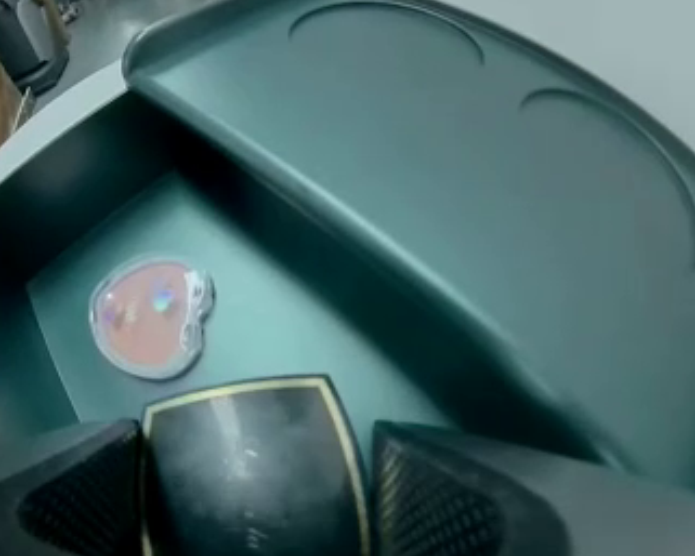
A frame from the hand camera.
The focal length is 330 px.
Q: is the pink heart-shaped compact at pixel (143, 316) closer than 2in to the camera
A: no
Q: Give me the depth of the surface at (323, 427). Use inches. Answer in a sentence.
A: In camera coordinates, the surface at (323, 427) has a depth of 3.3in.
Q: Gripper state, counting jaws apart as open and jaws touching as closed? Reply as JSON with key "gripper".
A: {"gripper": "open"}
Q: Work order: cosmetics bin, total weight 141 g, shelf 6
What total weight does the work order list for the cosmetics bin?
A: 141 g
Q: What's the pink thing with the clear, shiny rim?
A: It looks like a heart-shaped compact with a clear case.
Q: Can you tell me whether the surface at (306, 459) or the surface at (163, 63) is closer to the camera? Answer in a sentence.
A: Between the surface at (306, 459) and the surface at (163, 63), the lens is nearest to the surface at (306, 459).
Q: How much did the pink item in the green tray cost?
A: Can't tell from the photo.
